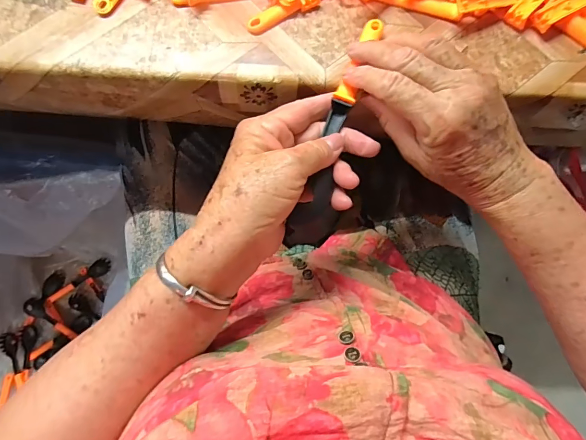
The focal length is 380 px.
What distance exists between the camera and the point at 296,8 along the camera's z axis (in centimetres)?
29.1

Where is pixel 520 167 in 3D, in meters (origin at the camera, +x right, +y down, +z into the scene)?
(0.155, -0.037, 0.258)

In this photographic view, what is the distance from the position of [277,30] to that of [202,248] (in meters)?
0.187

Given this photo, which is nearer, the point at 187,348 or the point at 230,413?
the point at 230,413

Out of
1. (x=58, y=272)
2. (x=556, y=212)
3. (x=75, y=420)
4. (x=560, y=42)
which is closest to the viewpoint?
(x=75, y=420)

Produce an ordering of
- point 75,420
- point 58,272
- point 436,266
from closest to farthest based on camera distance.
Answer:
point 75,420
point 436,266
point 58,272

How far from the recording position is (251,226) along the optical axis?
0.750 feet

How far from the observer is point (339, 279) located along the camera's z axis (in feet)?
1.186

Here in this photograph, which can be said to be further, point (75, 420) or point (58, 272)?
point (58, 272)

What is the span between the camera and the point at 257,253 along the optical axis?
25.1 centimetres

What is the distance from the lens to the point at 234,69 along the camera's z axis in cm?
29.0

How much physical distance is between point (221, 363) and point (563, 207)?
24.9 cm

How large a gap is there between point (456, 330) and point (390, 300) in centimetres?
9.0

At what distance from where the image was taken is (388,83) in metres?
0.245

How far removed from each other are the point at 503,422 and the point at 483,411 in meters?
0.012

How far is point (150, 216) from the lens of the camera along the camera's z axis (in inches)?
17.22

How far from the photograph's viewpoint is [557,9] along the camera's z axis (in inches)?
11.36

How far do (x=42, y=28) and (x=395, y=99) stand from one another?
0.282m

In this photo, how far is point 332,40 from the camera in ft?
0.971

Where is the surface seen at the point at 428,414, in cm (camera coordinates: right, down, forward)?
(6.6, 9.4, 19.6)

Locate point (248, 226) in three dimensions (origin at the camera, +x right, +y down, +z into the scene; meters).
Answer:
(-0.026, 0.003, 0.228)

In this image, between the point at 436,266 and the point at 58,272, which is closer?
the point at 436,266

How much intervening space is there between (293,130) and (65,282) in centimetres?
89.7
